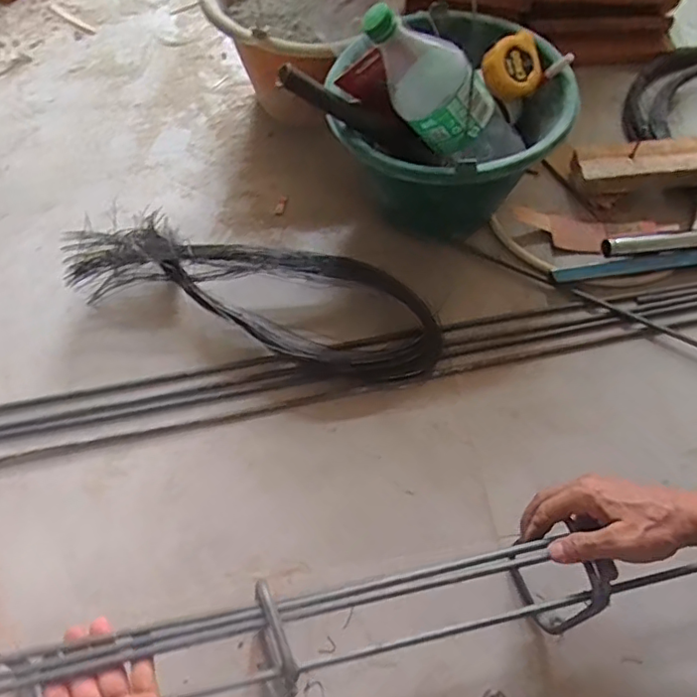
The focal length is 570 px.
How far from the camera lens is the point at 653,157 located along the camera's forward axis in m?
0.770

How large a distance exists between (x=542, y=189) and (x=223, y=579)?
25.22 inches

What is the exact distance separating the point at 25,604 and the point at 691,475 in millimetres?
723

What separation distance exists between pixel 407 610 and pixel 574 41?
2.964ft

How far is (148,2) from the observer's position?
0.963 m

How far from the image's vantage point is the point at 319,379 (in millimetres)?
669

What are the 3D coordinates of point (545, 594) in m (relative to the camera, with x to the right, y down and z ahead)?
(0.201, 0.250, 0.585)

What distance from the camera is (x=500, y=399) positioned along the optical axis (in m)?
0.682

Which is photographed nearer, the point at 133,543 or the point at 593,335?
the point at 133,543

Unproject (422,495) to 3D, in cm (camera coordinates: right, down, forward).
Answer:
(8.1, 16.1, 62.6)

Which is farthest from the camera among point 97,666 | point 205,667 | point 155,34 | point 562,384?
point 155,34

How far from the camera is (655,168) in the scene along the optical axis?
77.2 centimetres

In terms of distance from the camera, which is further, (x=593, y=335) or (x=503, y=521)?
(x=593, y=335)

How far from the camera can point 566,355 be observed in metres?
0.702

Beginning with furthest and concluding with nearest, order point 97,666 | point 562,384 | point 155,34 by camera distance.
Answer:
point 155,34 > point 562,384 > point 97,666

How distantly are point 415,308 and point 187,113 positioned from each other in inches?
18.81

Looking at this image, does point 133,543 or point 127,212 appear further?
point 127,212

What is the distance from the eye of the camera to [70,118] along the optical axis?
2.759ft

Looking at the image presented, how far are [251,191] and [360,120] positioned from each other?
194mm

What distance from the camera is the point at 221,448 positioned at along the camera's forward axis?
646mm

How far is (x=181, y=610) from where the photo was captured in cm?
57.7

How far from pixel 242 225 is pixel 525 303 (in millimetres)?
388

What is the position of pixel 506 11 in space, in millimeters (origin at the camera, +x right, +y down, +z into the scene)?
(237, -504, 859)
